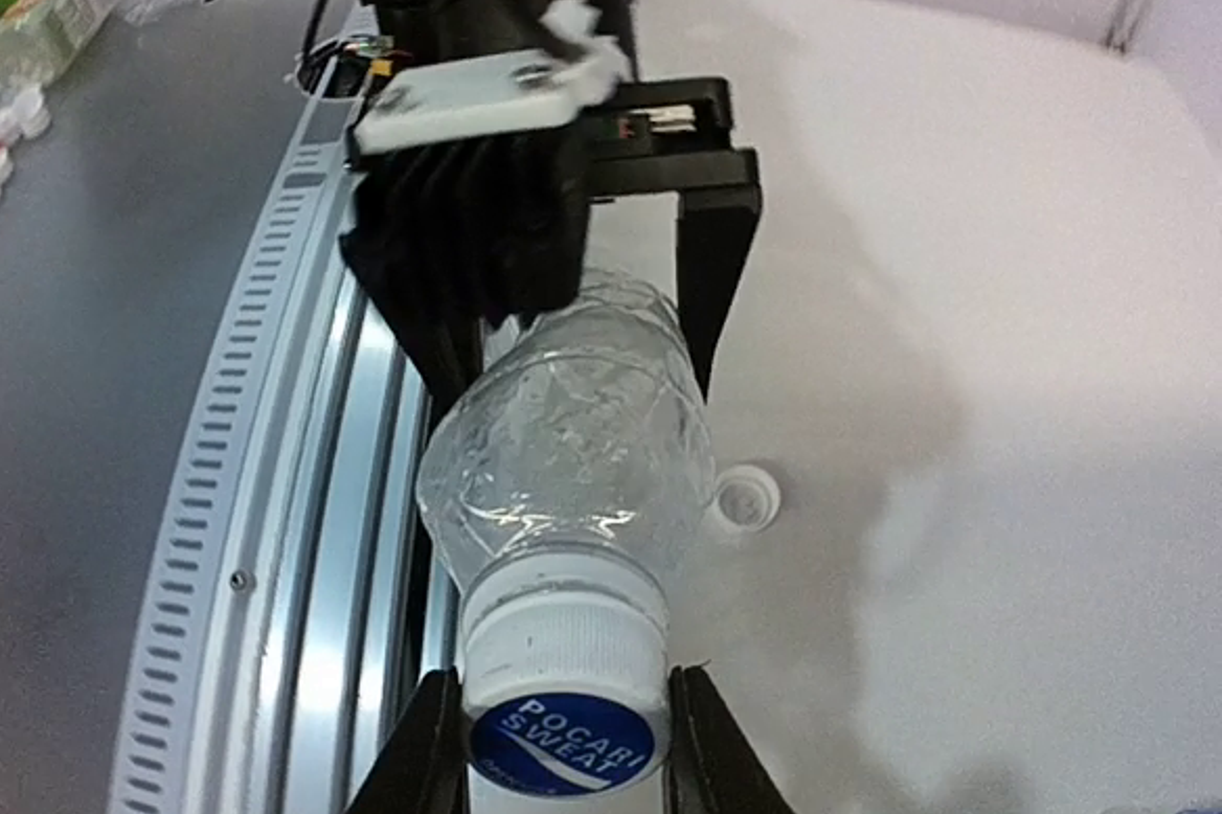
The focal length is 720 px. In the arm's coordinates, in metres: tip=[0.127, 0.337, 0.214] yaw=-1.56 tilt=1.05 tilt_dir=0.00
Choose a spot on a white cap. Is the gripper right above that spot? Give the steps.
White cap: at (563, 630)
Spot straight below the gripper: (564, 704)
Offset right in the image ≈ 0.000 m
Offset up in the image ≈ 0.008 m
Image right, in the arm's axes = (cos(yaw), sin(yaw)) = (cos(-1.56), sin(-1.56)) = (0.011, -1.000)
Image up, in the arm's axes = (-sin(yaw), cos(yaw)) = (1.000, 0.011)
Move = offset right × image right + offset up × image up = 0.000 × (0.011, -1.000) + 0.008 × (1.000, 0.011) = (0.008, 0.000) m
New position = tip + move = (0.127, 0.337) + (0.008, 0.000) = (0.135, 0.337) m
Distance to move = √(0.008² + 0.000²) = 0.008 m
Lined up (within 0.02 m)? 0.008 < 0.02, so yes
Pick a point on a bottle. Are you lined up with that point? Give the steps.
Bottle: at (568, 469)
Spot straight below the gripper: (564, 704)
Offset right in the image ≈ 0.001 m
Offset up in the image ≈ 0.036 m
Image right, in the arm's axes = (cos(yaw), sin(yaw)) = (cos(-1.56), sin(-1.56)) = (0.011, -1.000)
Image up, in the arm's axes = (-sin(yaw), cos(yaw)) = (1.000, 0.011)
Move = offset right × image right + offset up × image up = 0.001 × (0.011, -1.000) + 0.036 × (1.000, 0.011) = (0.036, -0.001) m
New position = tip + move = (0.127, 0.337) + (0.036, -0.001) = (0.163, 0.336) m
Distance to move = √(0.036² + (-0.001)²) = 0.036 m
Lined up (within 0.02 m)? 0.036 ≥ 0.02, so no
